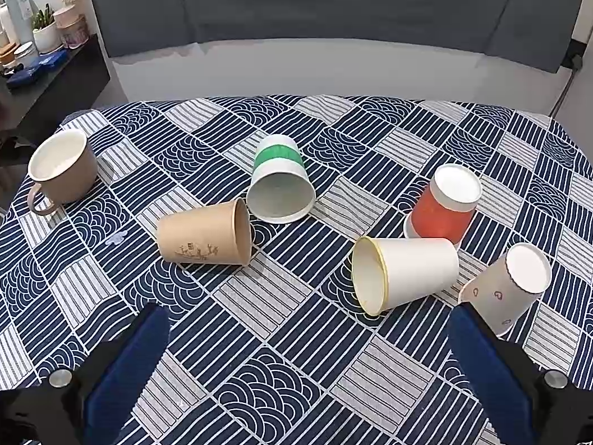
(1) After rotating the photo 90 degrees counterclockwise, is the brown paper cup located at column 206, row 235 higher or lower than the tan mug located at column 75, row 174?
Solution: higher
(2) Should a centred tool travel away from or towards the left side of the frame to grab the tan mug?
Solution: towards
(3) If a crop mistakenly cut the brown paper cup out of the photo, which half was removed, left or right?
Solution: left
